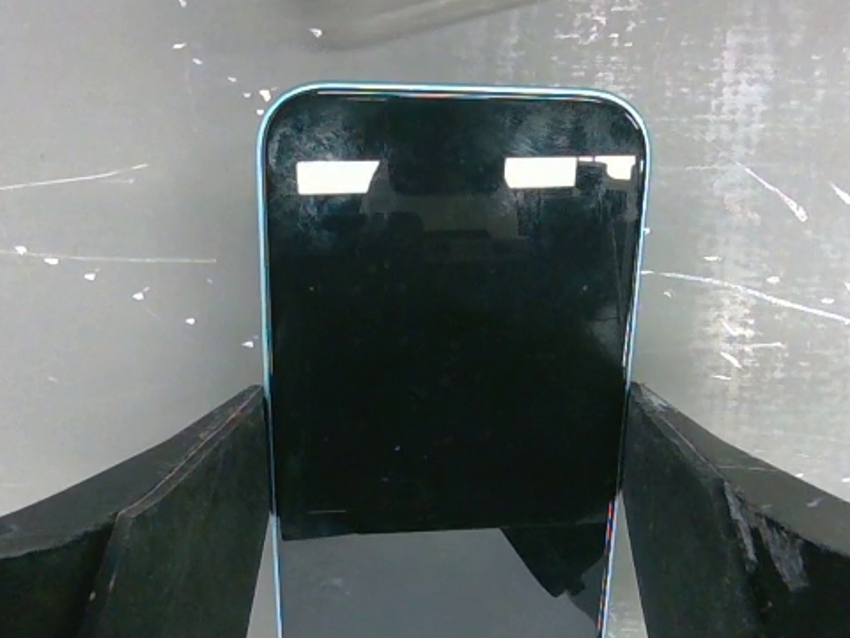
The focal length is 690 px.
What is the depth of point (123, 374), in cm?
17.0
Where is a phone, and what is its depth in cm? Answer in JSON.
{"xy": [452, 229], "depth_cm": 12.8}
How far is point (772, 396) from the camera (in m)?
0.147
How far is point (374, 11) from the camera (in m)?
0.148
